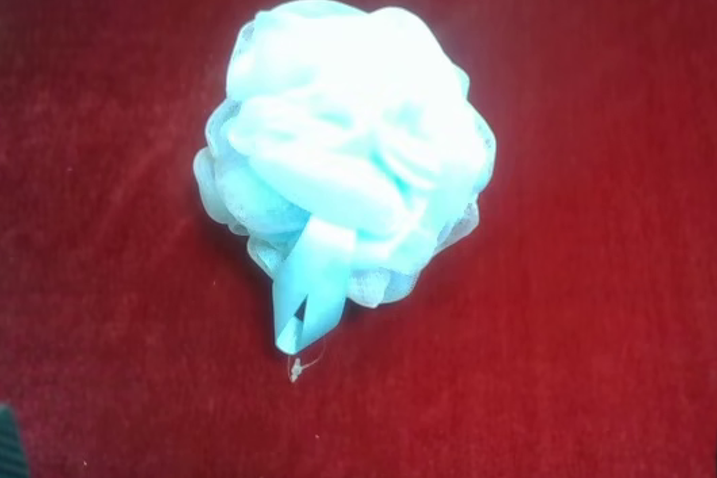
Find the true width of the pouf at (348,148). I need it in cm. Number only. 13.8
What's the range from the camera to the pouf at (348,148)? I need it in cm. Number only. 33.7
